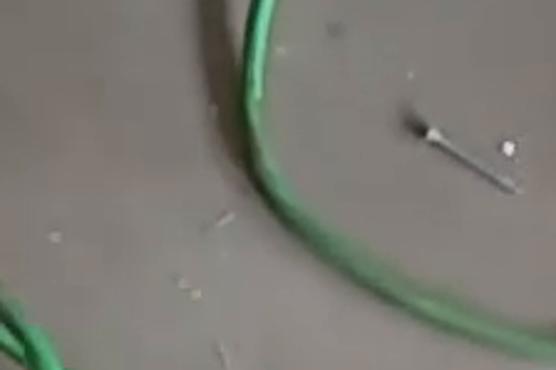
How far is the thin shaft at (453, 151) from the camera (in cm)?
52.4
